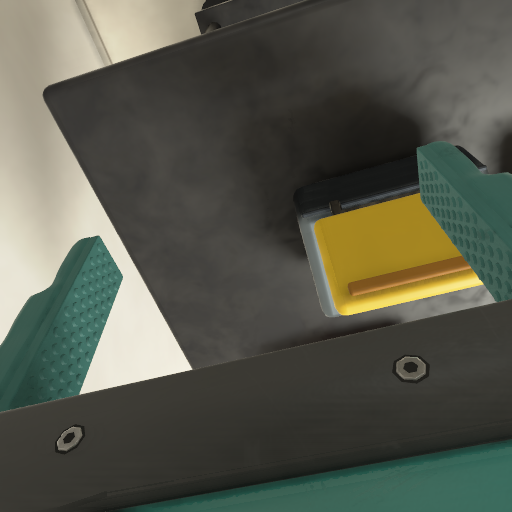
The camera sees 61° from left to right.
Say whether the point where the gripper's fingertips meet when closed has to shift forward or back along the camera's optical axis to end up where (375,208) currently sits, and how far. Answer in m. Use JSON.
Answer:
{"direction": "forward", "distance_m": 0.132}

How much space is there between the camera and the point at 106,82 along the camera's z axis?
1.085ft

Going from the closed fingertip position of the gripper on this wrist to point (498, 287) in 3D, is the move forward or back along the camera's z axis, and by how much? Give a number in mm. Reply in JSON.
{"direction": "back", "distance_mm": 52}

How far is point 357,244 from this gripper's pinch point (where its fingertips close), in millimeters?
122

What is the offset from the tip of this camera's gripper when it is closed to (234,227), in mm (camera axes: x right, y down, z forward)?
(-21, -13, 253)

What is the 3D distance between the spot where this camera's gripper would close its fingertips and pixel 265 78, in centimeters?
21.8

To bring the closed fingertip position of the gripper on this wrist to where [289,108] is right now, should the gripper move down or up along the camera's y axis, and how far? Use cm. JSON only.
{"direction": "up", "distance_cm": 10.4}

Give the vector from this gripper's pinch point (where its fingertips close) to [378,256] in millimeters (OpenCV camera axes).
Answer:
(68, 14, 91)

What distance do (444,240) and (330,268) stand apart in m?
0.064

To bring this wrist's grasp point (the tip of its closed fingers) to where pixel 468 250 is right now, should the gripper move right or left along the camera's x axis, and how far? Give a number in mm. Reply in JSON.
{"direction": "right", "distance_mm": 56}

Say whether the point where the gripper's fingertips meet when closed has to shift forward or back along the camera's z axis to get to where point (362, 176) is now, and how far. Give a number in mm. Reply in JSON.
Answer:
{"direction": "forward", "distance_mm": 188}

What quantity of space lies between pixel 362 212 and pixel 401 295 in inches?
3.15

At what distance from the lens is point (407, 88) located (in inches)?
13.35

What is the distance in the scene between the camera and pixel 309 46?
1.052 ft

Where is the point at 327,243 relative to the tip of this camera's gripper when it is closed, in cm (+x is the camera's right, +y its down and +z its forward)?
(4.4, 0.6, 11.6)

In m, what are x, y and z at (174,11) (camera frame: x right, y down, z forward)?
(-0.214, -0.643, 1.140)

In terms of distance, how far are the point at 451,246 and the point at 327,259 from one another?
0.067 meters

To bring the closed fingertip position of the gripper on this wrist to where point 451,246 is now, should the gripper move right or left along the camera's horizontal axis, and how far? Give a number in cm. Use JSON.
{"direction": "right", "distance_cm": 10.4}

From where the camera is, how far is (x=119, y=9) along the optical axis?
3.722 ft

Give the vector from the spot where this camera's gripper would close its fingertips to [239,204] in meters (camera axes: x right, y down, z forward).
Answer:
(-0.015, -0.033, 0.240)
